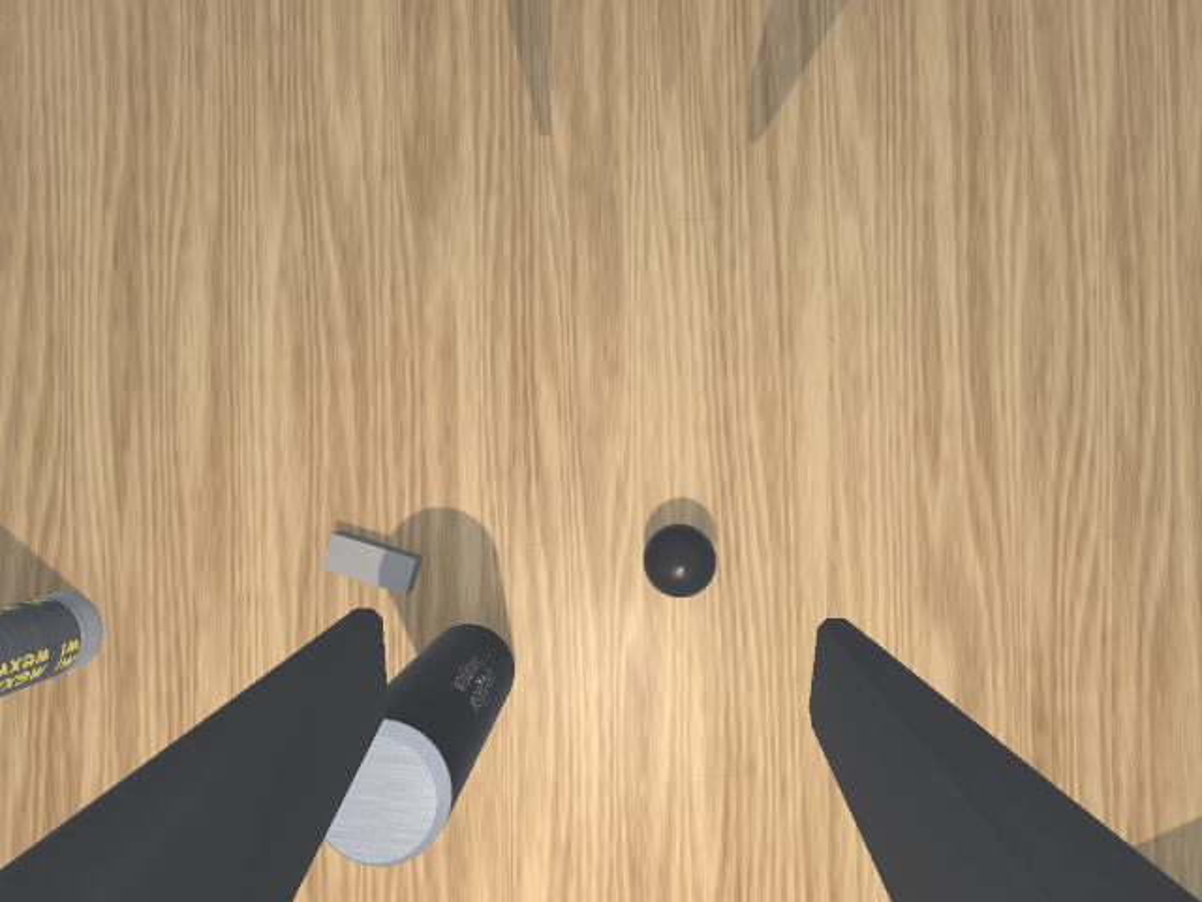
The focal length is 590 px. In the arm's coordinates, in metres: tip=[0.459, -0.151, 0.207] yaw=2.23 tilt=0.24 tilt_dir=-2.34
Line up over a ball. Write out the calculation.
Ball: at (678, 560)
Spot straight below the gripper: (617, 511)
Error right in the image ≈ 0.032 m
Error up in the image ≈ -0.021 m
Image right, in the arm's axes = (cos(yaw), sin(yaw)) = (cos(2.23), sin(2.23)) = (-0.612, 0.790)
Image up, in the arm's axes = (-sin(yaw), cos(yaw)) = (-0.790, -0.612)
Move = error right · image right + error up · image up = 0.032 · (-0.612, 0.790) + (-0.021) · (-0.790, -0.612) = (-0.003, 0.038) m
New position = tip + move = (0.459, -0.151) + (-0.003, 0.038) = (0.456, -0.113) m
Length of the move = √((-0.003)² + 0.038²) = 0.038 m
Lined up to begin with (within 0.02 m)? 0.038 ≥ 0.02, so no
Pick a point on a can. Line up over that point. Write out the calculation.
Can: at (425, 746)
Spot straight below the gripper: (617, 511)
Error right in the image ≈ -0.067 m
Error up in the image ≈ -0.075 m
Image right, in the arm's axes = (cos(yaw), sin(yaw)) = (cos(2.23), sin(2.23)) = (-0.612, 0.790)
Image up, in the arm's axes = (-sin(yaw), cos(yaw)) = (-0.790, -0.612)
Move = error right · image right + error up · image up = -0.067 · (-0.612, 0.790) + (-0.075) · (-0.790, -0.612) = (0.100, -0.007) m
New position = tip + move = (0.459, -0.151) + (0.100, -0.007) = (0.559, -0.158) m
Length of the move = √(0.100² + (-0.007)²) = 0.100 m
Lined up to begin with (within 0.02 m)? 0.100 ≥ 0.02, so no
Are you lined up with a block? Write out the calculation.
Block: at (372, 562)
Spot straight below the gripper: (617, 511)
Error right in the image ≈ -0.138 m
Error up in the image ≈ -0.031 m
Image right, in the arm's axes = (cos(yaw), sin(yaw)) = (cos(2.23), sin(2.23)) = (-0.612, 0.790)
Image up, in the arm's axes = (-sin(yaw), cos(yaw)) = (-0.790, -0.612)
Move = error right · image right + error up · image up = -0.138 · (-0.612, 0.790) + (-0.031) · (-0.790, -0.612) = (0.109, -0.090) m
New position = tip + move = (0.459, -0.151) + (0.109, -0.090) = (0.568, -0.241) m
Length of the move = √(0.109² + (-0.090)²) = 0.141 m
Lined up (within 0.02 m)? 0.141 ≥ 0.02, so no
